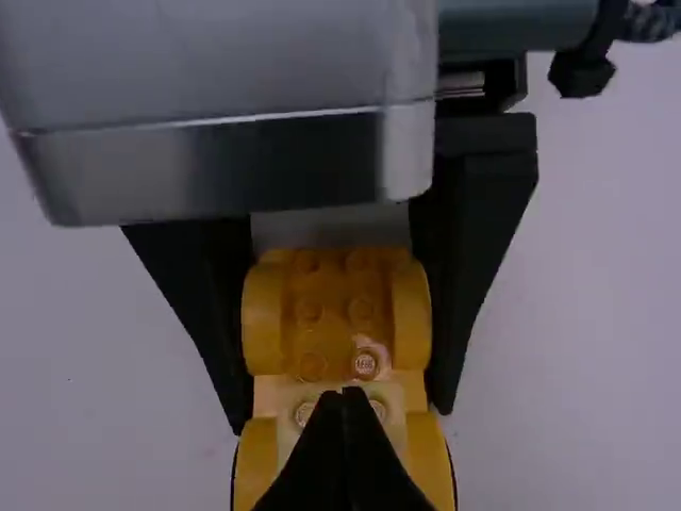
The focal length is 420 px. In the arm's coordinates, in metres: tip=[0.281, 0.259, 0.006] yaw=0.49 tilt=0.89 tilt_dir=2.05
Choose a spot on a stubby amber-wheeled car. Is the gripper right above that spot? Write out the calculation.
Stubby amber-wheeled car: pixel (335, 335)
Where the gripper would land: (344, 426)
Error right in the image ≈ -0.003 m
Error up in the image ≈ 0.021 m
Image right, in the arm's axes = (cos(yaw), sin(yaw)) = (cos(0.49), sin(0.49)) = (0.882, 0.471)
Image up, in the arm's axes = (-sin(yaw), cos(yaw)) = (-0.471, 0.882)
Move = error right · image right + error up · image up = -0.003 · (0.882, 0.471) + 0.021 · (-0.471, 0.882) = (-0.013, 0.017) m
Goal = tip + move = (0.281, 0.259) + (-0.013, 0.017) = (0.268, 0.276) m
Distance to move = √((-0.013)² + 0.017²) = 0.021 m
Lined up (within 0.02 m)? 0.021 ≥ 0.02, so no
